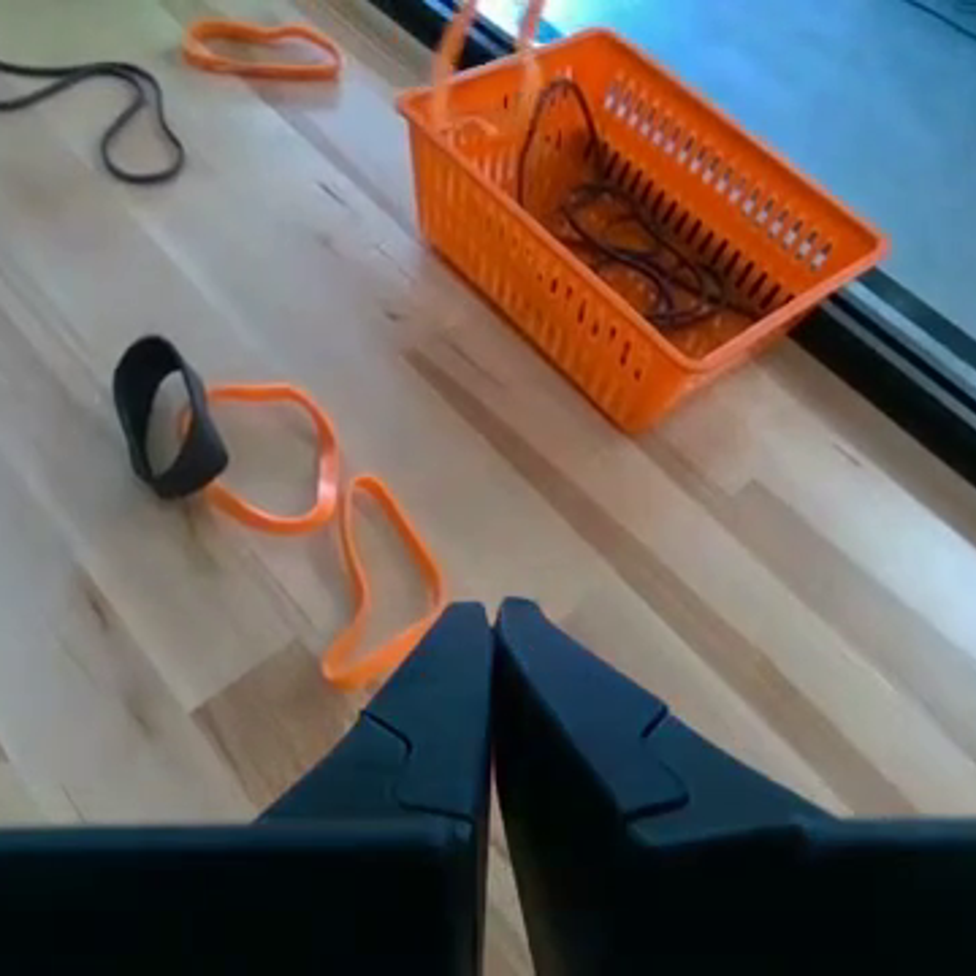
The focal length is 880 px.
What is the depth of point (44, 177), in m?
0.352
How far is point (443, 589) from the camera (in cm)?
27.5
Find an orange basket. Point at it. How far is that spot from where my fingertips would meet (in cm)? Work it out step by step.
Where the fingertips would meet: at (502, 636), depth ≈ 10.9 cm
Orange basket: at (752, 218), depth ≈ 34.2 cm
Forward = object depth - fingertip depth = 34.2 - 10.9 = 23.3 cm
Right of the fingertips ≈ 12.0 cm
Down from the fingertips ≈ -12.3 cm
Straight-line distance = √(forward² + right² + down²) = √(23.3² + 12.0² + (-12.3)²) = 29.0 cm
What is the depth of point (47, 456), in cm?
28.3
